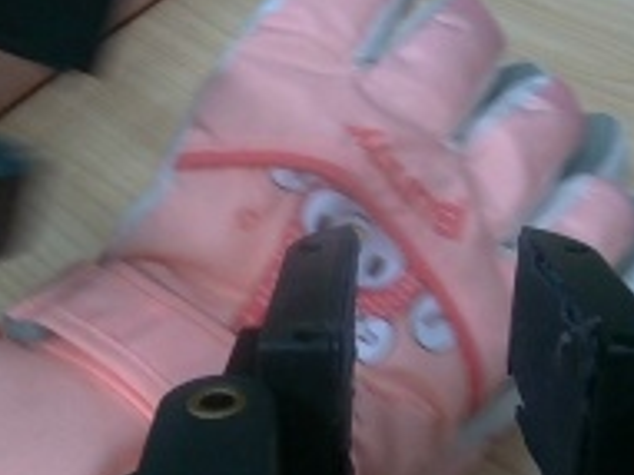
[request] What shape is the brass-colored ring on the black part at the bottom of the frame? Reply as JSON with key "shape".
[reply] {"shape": "round"}
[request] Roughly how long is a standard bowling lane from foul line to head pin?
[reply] It's about 18.3 m (60 ft) from the foul line to the head pin.
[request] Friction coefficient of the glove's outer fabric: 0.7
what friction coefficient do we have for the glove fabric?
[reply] 0.7
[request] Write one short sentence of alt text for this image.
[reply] A robot gripper's black jaws reach over a pink padded glove lying on a wood-grain surface.
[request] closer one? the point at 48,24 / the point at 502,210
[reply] the point at 48,24
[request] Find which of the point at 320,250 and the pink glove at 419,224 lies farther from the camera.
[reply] the pink glove at 419,224
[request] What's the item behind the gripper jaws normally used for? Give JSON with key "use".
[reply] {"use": "keeping a hand warm and protected in the cold"}
